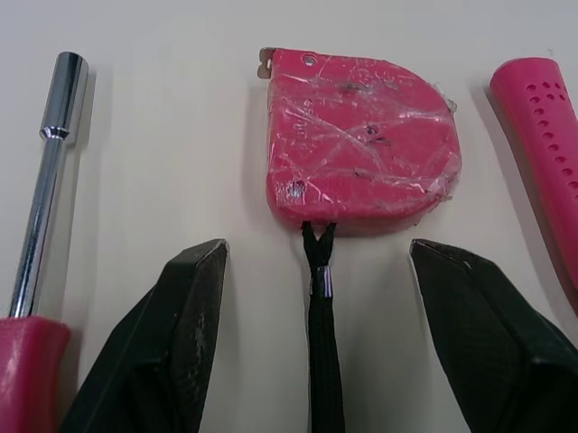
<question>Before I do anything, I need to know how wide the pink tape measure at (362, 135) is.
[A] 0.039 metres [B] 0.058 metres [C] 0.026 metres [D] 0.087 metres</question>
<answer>B</answer>
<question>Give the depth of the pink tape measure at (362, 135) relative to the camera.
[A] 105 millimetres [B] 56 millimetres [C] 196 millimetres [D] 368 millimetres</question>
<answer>A</answer>
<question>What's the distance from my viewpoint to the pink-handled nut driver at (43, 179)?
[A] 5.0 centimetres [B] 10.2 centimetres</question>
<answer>B</answer>
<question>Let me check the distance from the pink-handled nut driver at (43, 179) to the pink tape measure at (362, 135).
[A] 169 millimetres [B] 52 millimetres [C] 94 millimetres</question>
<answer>C</answer>
